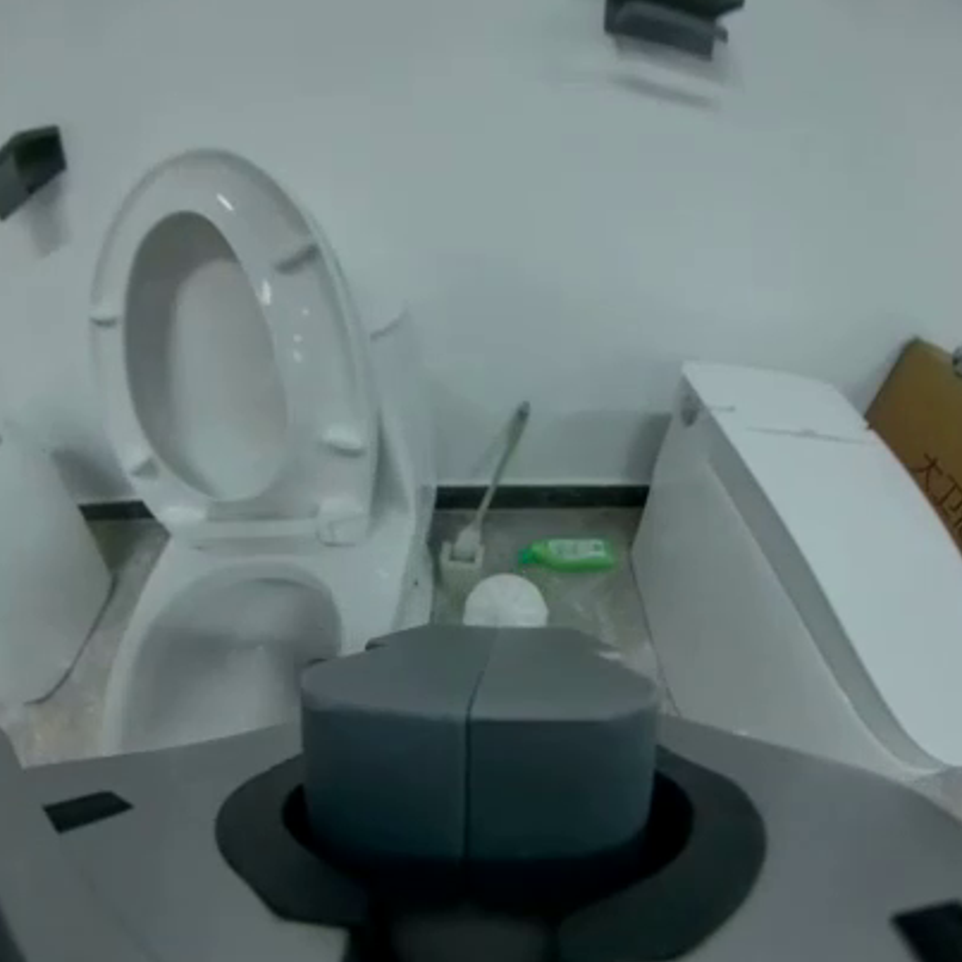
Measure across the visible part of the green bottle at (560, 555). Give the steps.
True size: about 23.0 cm
Endpoints: (521, 555), (612, 555)
Apparent size = 612 - 521 = 91 px
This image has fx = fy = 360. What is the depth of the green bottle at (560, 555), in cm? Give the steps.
Distance = focal length * true size / apparent size = 360 * 23.0 / 91 = 91.0 cm
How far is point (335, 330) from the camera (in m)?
0.290
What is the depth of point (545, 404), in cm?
76.6
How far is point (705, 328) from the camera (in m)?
0.611
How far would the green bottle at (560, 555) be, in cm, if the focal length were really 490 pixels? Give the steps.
Distance = focal length * true size / apparent size = 490 * 23.0 / 91 = 123.8 cm
